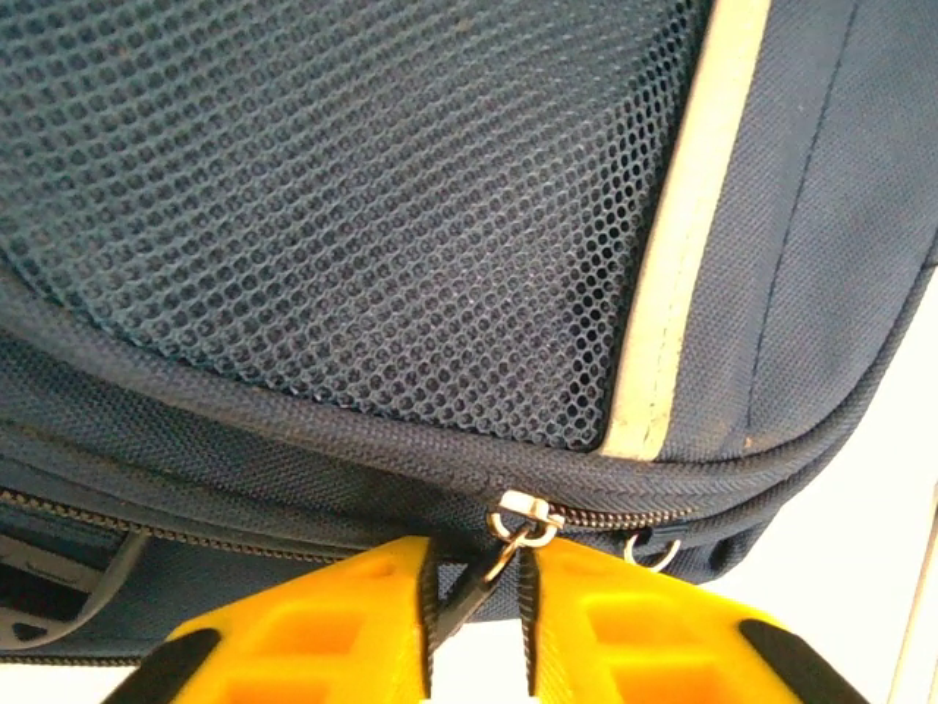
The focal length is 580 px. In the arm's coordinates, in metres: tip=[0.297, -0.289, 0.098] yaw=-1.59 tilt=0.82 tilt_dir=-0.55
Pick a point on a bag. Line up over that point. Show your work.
Bag: pixel (368, 220)
Going straight down, the gripper lands at: (479, 565)
Offset right in the image ≈ -0.027 m
Offset up in the image ≈ 0.045 m
Image right, in the arm's axes = (cos(yaw), sin(yaw)) = (cos(-1.59), sin(-1.59)) = (-0.019, -1.000)
Image up, in the arm's axes = (-sin(yaw), cos(yaw)) = (1.000, -0.019)
Move = offset right * image right + offset up * image up = -0.027 * (-0.019, -1.000) + 0.045 * (1.000, -0.019) = (0.046, 0.026) m
Goal = tip + move = (0.297, -0.289) + (0.046, 0.026) = (0.343, -0.263) m
Length of the move = sqrt(0.046^2 + 0.026^2) = 0.053 m
Lined up to begin with (within 0.02 m)? 0.053 >= 0.02, so no
